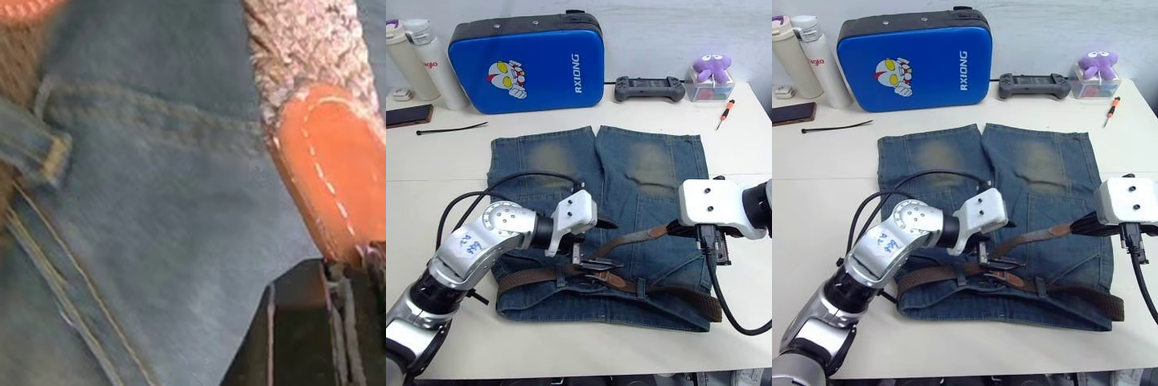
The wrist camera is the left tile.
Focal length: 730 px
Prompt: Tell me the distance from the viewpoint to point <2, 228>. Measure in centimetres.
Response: It's 19.2 cm away.

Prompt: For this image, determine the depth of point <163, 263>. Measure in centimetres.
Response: Maybe 20.4 cm.

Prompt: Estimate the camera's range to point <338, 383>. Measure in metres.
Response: Roughly 0.066 m from the viewpoint.

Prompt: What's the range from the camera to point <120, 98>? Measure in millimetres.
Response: Roughly 204 mm.

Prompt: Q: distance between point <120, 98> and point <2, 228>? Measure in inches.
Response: I get 1.8 in.

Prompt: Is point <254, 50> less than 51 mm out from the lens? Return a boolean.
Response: false

